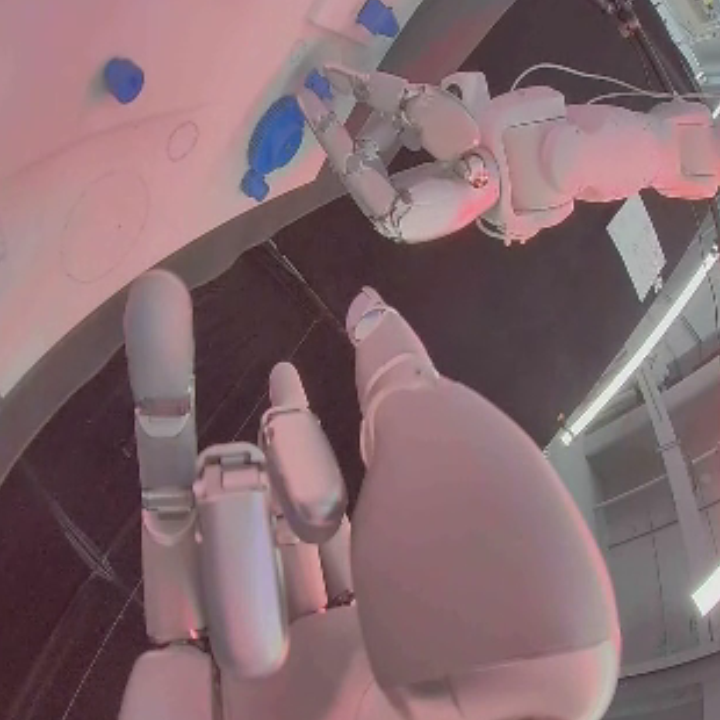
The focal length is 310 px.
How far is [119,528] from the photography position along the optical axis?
1.763 feet

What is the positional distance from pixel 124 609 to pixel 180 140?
76.5 cm

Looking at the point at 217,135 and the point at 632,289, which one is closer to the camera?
the point at 217,135

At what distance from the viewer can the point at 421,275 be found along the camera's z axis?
3.175ft

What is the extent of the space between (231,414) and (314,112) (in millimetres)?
660

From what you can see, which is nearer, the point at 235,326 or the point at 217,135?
the point at 217,135

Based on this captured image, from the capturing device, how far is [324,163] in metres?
0.413

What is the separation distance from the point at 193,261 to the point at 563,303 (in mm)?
1081

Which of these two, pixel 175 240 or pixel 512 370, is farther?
pixel 512 370

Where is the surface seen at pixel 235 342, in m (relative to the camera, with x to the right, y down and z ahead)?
(-0.329, -0.043, 0.801)

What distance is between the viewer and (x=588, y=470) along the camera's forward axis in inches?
99.82

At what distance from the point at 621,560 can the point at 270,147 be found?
311.9 centimetres

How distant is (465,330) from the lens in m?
0.994

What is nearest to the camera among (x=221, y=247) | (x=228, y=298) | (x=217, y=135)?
(x=217, y=135)

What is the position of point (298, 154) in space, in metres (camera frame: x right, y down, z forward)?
(-0.070, -0.186, 0.327)

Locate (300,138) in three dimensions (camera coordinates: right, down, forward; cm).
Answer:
(-5.4, -16.2, 26.1)

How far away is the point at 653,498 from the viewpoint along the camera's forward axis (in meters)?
1.762

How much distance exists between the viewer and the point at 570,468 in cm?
236.5

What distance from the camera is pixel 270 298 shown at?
2.941 ft

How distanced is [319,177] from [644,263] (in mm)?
1231

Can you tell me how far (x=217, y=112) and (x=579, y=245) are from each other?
1.117m

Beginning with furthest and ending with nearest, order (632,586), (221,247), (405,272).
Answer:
(632,586) > (405,272) > (221,247)

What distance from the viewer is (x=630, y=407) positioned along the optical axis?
89.16 inches
